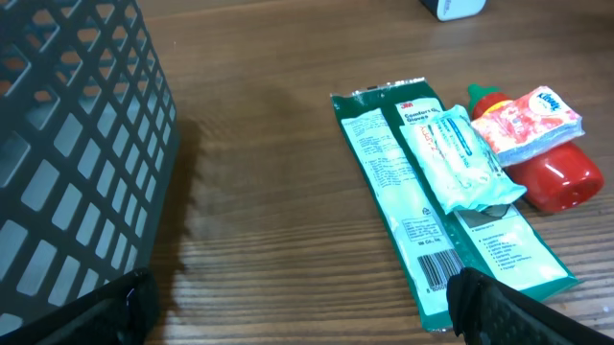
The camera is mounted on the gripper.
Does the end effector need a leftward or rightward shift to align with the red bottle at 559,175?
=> right
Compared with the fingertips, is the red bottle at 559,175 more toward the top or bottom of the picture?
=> Top.
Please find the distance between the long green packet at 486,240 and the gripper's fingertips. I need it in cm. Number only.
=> 25.1
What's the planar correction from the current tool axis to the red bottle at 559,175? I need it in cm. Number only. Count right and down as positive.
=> (22.4, 5.0)
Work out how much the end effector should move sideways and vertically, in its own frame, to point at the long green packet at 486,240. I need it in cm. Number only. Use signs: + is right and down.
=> (16.4, 10.7)
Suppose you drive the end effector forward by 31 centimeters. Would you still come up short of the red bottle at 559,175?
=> No.
